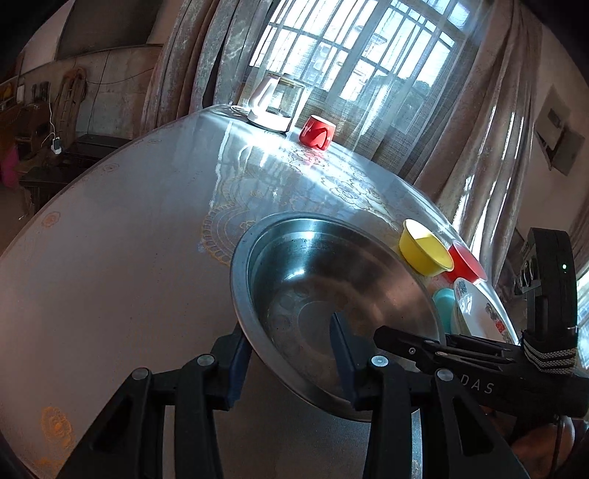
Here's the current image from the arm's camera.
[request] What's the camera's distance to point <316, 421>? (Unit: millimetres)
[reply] 125 millimeters
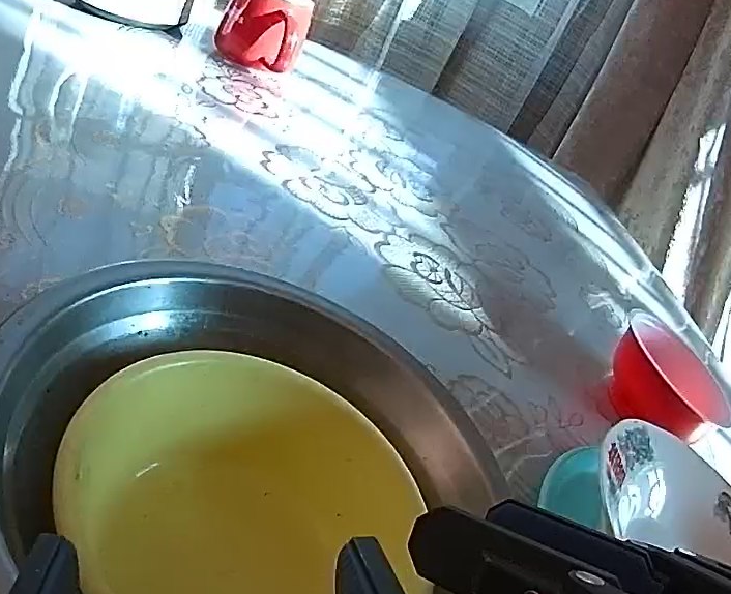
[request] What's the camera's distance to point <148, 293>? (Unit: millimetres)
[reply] 201 millimeters
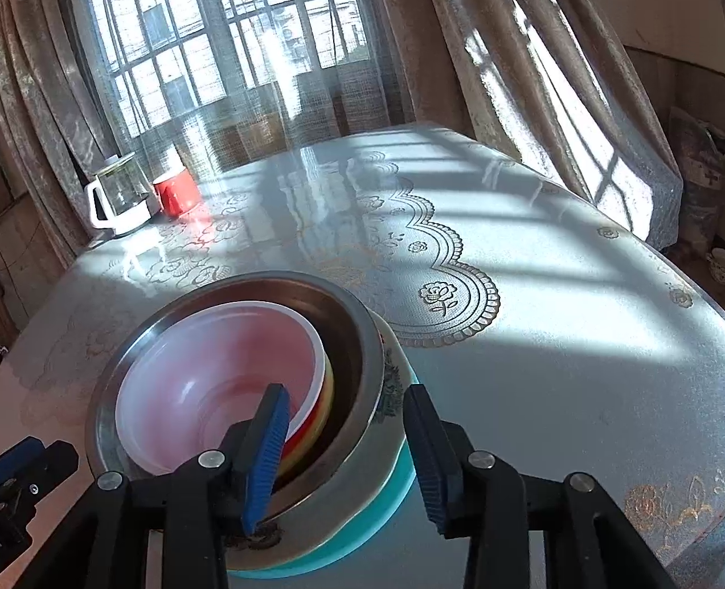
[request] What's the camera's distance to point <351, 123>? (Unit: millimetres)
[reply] 1071 millimeters
